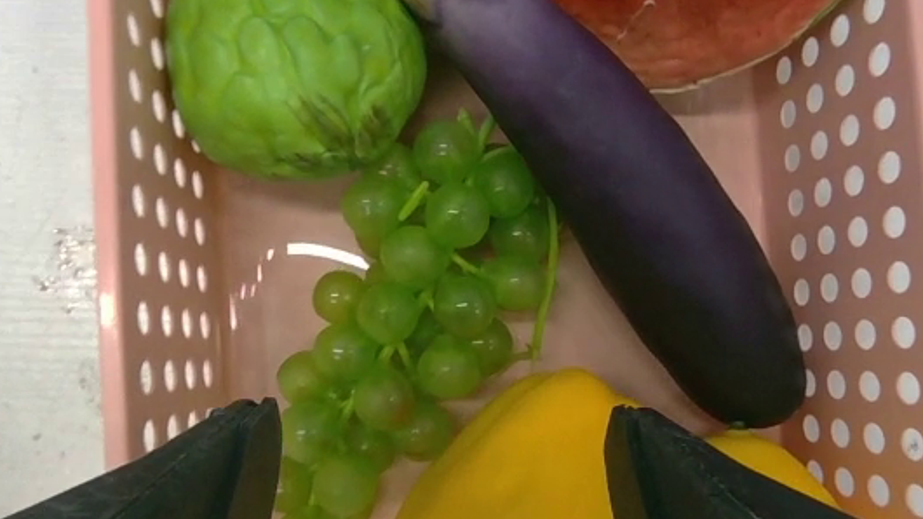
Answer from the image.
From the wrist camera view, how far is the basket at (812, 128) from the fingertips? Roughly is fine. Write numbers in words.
Sixteen centimetres

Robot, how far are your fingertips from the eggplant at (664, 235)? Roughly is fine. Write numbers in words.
Ten centimetres

